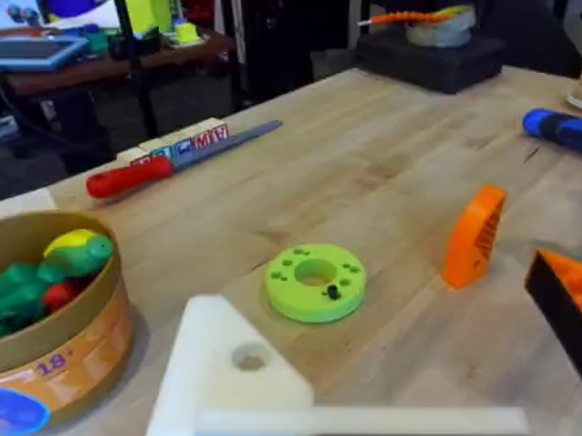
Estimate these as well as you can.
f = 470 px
how wide is the light green disc @ <317, 275>, more than 0.044 metres? Reply YES or NO.
Answer: YES
What's the camera depth reading for the light green disc @ <317, 275> in meters? No need to be exact. Number only.
Answer: 0.43
